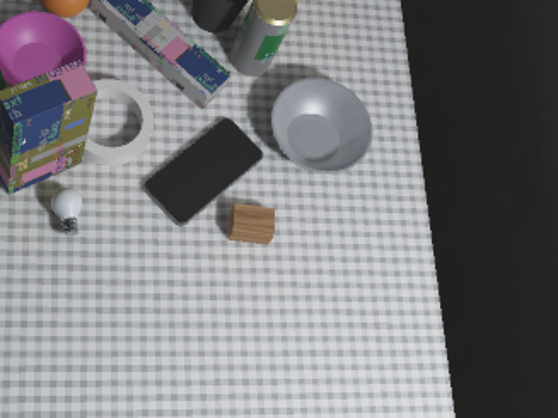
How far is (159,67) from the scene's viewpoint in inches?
50.86

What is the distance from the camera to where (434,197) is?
1.716 m

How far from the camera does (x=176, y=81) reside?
1.288 meters

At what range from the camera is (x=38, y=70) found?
4.119ft

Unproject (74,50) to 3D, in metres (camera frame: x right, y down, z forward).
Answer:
(-0.246, -0.191, 1.262)

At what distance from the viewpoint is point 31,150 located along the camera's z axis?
1.112m

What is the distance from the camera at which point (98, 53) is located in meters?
1.289

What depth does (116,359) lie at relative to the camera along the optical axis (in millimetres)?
1160

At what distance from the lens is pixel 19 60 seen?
4.114ft

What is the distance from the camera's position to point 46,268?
46.30 inches

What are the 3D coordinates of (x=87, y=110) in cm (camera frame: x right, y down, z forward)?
(-19.9, -10.3, 109.5)

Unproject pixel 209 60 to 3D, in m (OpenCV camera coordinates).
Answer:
(-0.085, -0.181, 1.283)
